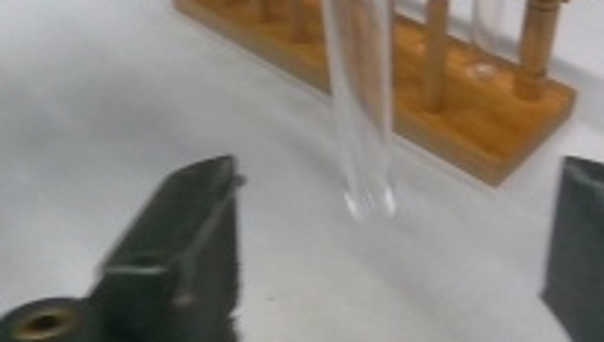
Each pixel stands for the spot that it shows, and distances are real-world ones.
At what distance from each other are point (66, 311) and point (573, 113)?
29.2cm

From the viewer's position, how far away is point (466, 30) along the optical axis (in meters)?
0.370

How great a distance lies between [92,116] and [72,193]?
0.183 feet

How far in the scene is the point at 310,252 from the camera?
26.3 cm

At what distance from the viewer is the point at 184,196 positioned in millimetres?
88

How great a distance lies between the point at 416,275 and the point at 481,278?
2.5 cm

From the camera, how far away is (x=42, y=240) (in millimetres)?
280

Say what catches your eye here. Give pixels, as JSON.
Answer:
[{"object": "wooden rack", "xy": [402, 13]}, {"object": "tube", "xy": [357, 13]}]

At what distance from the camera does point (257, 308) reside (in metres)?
0.246

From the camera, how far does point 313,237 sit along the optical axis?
26.9 centimetres

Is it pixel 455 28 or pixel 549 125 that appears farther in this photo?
pixel 455 28

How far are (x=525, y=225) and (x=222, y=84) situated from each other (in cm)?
17.7

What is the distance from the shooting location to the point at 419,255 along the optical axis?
0.844 ft

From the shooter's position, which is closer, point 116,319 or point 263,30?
point 116,319

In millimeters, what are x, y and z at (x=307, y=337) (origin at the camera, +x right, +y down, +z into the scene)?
(2, 61, 234)

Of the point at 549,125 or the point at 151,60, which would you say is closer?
the point at 549,125

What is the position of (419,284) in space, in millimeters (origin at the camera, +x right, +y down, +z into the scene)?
(46, 44, 247)

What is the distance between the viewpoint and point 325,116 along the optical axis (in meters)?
0.325
